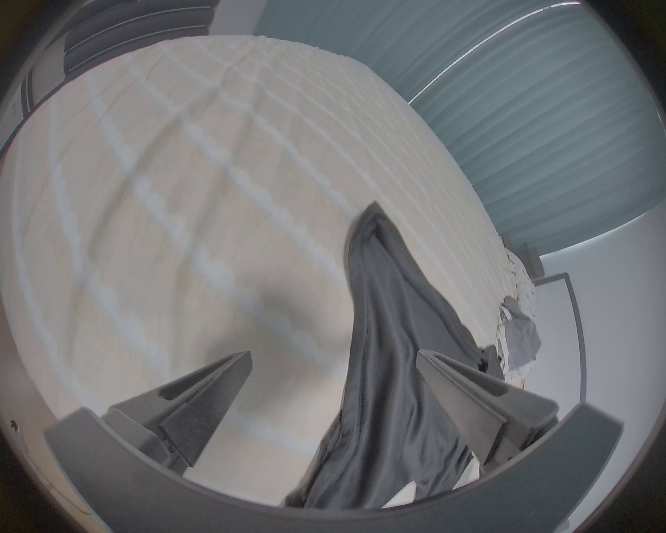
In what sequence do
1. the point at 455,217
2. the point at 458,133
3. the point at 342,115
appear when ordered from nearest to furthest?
the point at 342,115
the point at 455,217
the point at 458,133

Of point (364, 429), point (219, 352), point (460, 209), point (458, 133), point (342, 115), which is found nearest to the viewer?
point (219, 352)

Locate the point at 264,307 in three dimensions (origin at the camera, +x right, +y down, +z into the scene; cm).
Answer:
(-5.3, 3.2, 13.4)

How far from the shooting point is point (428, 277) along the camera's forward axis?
0.27 m

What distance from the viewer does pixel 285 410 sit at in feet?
0.38

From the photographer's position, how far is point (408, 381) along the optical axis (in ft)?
0.57

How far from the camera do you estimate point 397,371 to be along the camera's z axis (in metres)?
0.17

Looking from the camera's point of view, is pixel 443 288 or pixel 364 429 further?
pixel 443 288

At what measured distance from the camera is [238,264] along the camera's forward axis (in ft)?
0.43

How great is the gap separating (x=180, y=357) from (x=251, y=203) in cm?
13.6

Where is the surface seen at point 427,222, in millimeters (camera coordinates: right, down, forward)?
(184, -85, 318)

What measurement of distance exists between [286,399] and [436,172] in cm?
64.3

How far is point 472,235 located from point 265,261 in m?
0.63

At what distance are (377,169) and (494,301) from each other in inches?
23.44

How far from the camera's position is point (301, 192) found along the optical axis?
0.18 metres

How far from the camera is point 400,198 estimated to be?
0.941 feet

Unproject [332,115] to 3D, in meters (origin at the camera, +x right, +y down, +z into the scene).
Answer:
(0.000, -0.268, 0.263)

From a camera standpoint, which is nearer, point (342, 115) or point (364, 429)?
point (364, 429)

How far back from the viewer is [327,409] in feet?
0.44

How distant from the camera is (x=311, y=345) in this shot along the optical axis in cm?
14.4

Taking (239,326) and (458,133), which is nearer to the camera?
(239,326)

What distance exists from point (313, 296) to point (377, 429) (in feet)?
0.50

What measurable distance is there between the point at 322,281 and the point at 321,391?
98mm
